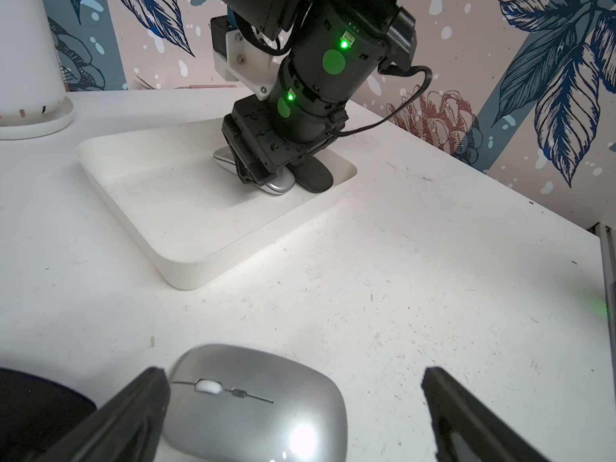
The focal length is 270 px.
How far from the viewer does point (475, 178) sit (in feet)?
1.875

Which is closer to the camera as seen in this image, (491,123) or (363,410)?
(363,410)

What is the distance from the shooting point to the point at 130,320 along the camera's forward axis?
0.186m

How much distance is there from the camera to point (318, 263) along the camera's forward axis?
0.907 feet

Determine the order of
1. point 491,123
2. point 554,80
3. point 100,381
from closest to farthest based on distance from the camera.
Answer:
point 100,381 → point 554,80 → point 491,123

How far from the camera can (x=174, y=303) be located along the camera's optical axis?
204mm

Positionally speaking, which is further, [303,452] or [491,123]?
[491,123]

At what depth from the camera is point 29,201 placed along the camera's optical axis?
23.2 centimetres

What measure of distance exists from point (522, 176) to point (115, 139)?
77.6 centimetres

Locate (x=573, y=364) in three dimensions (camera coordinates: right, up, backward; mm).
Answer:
(263, -124, -276)

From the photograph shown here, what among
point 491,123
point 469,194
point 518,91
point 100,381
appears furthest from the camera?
point 491,123

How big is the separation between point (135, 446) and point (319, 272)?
0.658 feet

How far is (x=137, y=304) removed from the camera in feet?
0.640

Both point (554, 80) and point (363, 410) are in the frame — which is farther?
point (554, 80)

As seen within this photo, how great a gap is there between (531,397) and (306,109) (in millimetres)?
297

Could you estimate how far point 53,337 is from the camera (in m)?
0.165

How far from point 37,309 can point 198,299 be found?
0.338ft

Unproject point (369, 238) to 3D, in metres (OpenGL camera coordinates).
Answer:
(0.075, -0.009, -0.331)

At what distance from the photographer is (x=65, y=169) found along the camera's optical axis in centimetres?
27.3

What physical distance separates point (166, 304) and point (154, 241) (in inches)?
2.51

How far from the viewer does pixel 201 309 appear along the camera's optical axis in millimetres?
207

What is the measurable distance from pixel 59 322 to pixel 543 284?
1.674ft

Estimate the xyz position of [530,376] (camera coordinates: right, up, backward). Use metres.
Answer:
(0.200, -0.123, -0.250)
